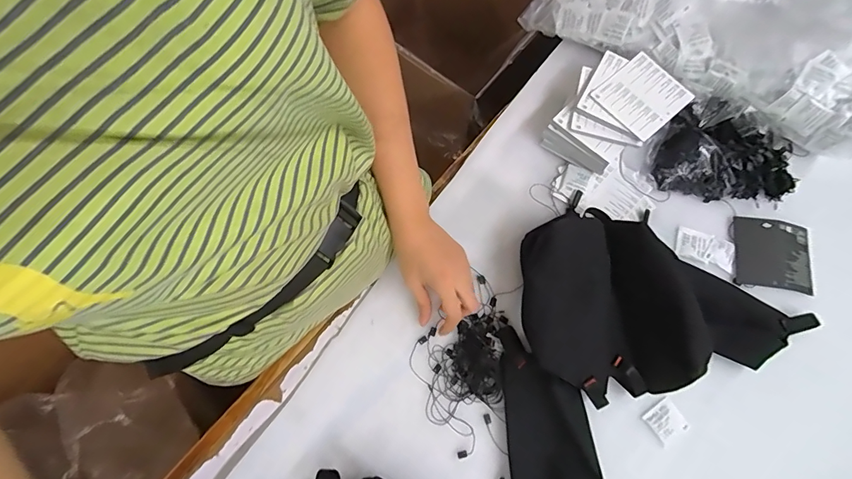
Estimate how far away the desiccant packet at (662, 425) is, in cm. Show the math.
Edge pixels: (654, 404), (680, 436)
Actual size ≈ 4.6 cm
Apparent size = √((680 - 654)² + (436 - 404)²) = 41 px
Focal length ≈ 440 px
Depth = focal length × actual size / apparent size = 440 × 4.6 / 41 = 49.4 cm
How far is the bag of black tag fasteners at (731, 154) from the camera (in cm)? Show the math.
Edge pixels: (648, 152), (798, 180)
Actual size ≈ 19.6 cm
Apparent size = √((798 - 648)² + (180 - 152)²) = 153 px
Depth = focal length × actual size / apparent size = 440 × 19.6 / 153 = 56.4 cm
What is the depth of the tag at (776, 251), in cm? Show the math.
Edge pixels: (734, 257), (810, 257)
Actual size ≈ 9.5 cm
Apparent size = 810 - 734 = 76 px
Depth = focal length × actual size / apparent size = 440 × 9.5 / 76 = 55.0 cm
